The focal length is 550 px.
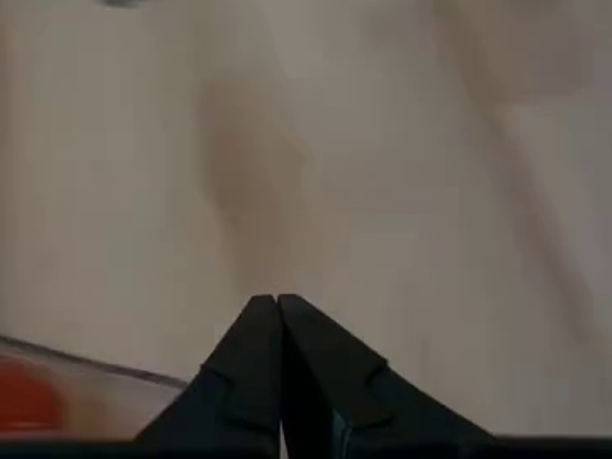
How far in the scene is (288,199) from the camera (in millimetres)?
268

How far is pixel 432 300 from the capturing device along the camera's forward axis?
0.248m

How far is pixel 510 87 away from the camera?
0.909ft

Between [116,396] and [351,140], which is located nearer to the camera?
[116,396]

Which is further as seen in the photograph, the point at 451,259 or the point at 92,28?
the point at 92,28

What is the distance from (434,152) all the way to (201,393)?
22.3 cm

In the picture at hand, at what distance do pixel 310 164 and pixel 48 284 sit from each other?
0.145 metres

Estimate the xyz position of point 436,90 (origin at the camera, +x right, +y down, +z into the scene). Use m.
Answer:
(0.062, -0.067, 0.280)

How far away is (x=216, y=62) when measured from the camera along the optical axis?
29.7cm

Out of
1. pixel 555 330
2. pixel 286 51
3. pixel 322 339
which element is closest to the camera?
pixel 322 339

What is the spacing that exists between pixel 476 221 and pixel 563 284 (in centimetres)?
4.2

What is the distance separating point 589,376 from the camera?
0.235 m

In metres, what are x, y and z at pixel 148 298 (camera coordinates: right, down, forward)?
(-0.076, 0.033, 0.258)

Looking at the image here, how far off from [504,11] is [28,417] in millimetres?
288

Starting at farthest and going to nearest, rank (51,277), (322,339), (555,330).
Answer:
(51,277)
(555,330)
(322,339)

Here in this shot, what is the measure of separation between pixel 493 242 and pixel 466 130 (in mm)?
55

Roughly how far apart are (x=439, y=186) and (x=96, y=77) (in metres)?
0.196

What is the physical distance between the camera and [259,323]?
90 millimetres

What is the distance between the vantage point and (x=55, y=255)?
269 millimetres

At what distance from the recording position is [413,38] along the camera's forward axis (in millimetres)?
291

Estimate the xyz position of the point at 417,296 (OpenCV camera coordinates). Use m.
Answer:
(0.047, 0.029, 0.249)

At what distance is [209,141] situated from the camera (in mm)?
282

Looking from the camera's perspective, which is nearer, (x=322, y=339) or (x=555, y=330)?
(x=322, y=339)
